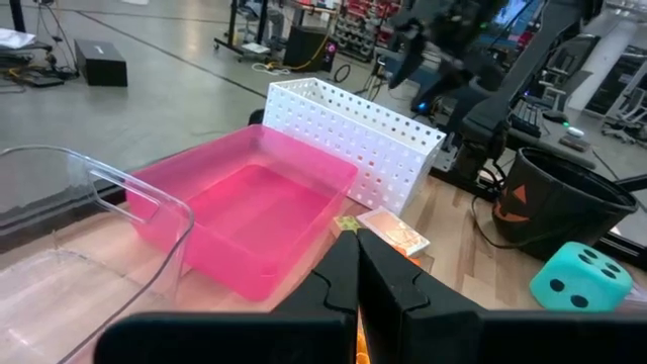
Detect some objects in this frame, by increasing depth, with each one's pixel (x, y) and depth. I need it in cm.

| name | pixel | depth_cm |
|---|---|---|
| clear plastic bin | [73, 262] | 30.9 |
| teal foam die | [577, 277] | 40.0 |
| white perforated basket | [393, 153] | 46.4 |
| pink plastic bin | [258, 196] | 47.8 |
| black bucket | [547, 201] | 48.0 |
| black box | [100, 63] | 279.0 |
| black computer tower | [303, 41] | 442.3 |

